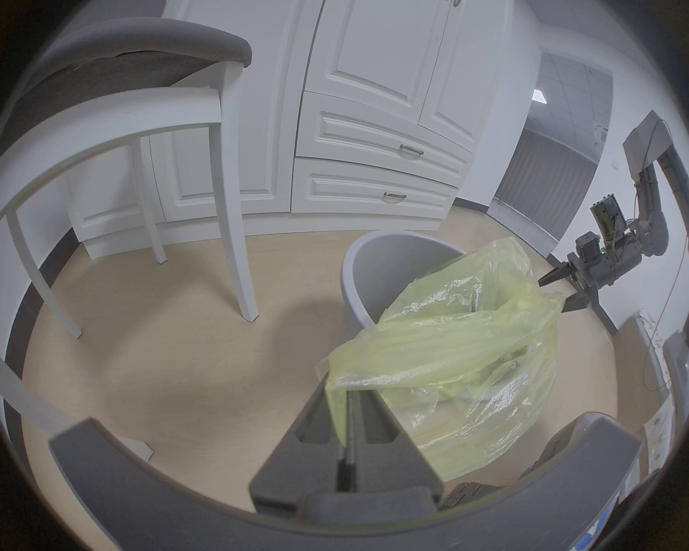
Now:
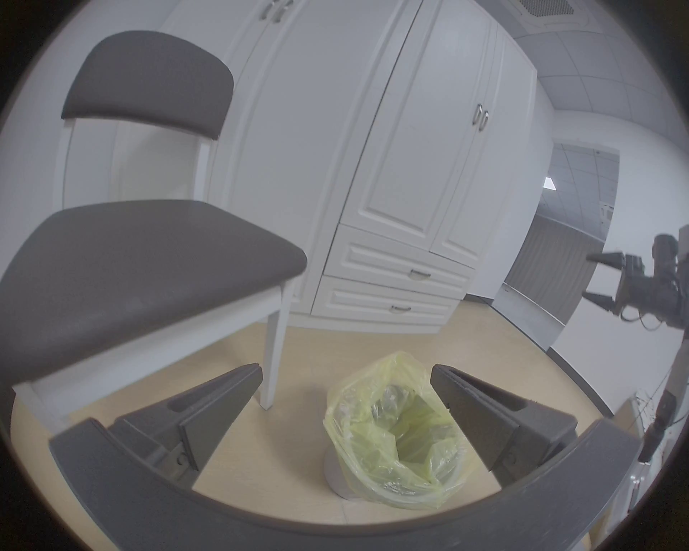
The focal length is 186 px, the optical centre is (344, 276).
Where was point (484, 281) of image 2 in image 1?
[476, 187]
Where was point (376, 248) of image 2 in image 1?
[355, 117]
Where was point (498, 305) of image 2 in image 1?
[494, 213]
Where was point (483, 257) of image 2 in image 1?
[478, 140]
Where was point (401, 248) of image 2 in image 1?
[384, 118]
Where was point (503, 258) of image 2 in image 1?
[496, 162]
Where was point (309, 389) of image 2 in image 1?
[303, 291]
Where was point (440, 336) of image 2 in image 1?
[440, 233]
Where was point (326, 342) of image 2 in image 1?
[315, 243]
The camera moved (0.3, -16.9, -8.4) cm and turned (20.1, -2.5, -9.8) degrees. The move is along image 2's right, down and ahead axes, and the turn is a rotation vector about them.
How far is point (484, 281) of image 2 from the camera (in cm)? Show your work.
Same point in image 1: (476, 187)
Lens distortion: too large to triangulate
Depth ~ 182.2 cm
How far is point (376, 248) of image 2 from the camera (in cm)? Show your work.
Same point in image 1: (355, 117)
Lens distortion: too large to triangulate
Depth ~ 64.6 cm
